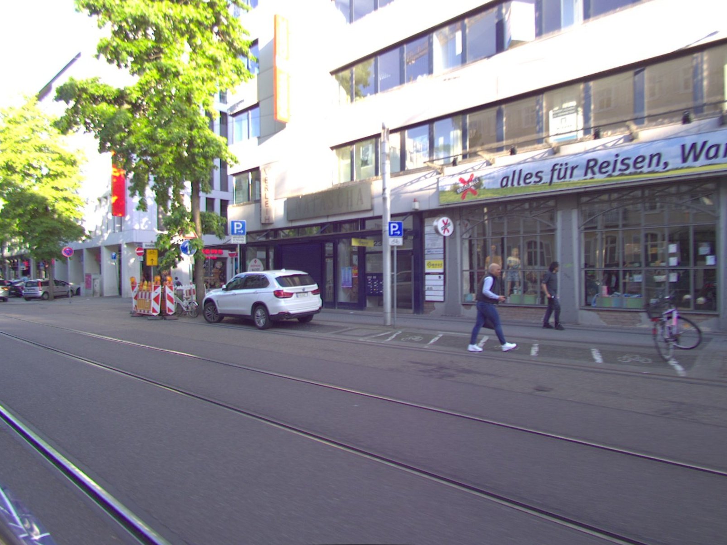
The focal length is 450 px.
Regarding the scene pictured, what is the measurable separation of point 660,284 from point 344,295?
36.7ft

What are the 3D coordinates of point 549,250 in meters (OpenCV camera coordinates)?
(8.62, -1.01, 20.97)

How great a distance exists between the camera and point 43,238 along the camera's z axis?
31.1 meters

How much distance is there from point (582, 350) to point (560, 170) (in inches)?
225

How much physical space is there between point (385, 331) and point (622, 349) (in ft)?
18.8

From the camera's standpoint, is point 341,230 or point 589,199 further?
point 341,230

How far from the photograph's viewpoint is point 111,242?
33608 millimetres

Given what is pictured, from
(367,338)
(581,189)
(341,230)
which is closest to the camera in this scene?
(367,338)

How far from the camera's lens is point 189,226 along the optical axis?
1749 cm

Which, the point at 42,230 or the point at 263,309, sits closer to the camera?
the point at 263,309

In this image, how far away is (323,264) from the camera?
64.0 ft

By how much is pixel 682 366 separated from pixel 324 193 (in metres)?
14.0

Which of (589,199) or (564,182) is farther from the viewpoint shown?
(589,199)

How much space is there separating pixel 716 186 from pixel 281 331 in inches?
460

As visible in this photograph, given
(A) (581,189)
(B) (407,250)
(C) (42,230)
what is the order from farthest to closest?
(C) (42,230) > (B) (407,250) > (A) (581,189)

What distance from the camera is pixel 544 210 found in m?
13.4

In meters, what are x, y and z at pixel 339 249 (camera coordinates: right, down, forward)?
(-1.03, -0.96, 19.18)

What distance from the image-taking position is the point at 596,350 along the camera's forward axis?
28.8 ft

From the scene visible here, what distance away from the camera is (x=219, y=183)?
36.2 metres

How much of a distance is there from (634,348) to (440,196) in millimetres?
7814

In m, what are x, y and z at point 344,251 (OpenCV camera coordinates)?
(-0.82, -0.85, 19.16)

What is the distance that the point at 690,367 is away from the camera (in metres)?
7.18

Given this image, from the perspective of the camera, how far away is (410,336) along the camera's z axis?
37.6ft
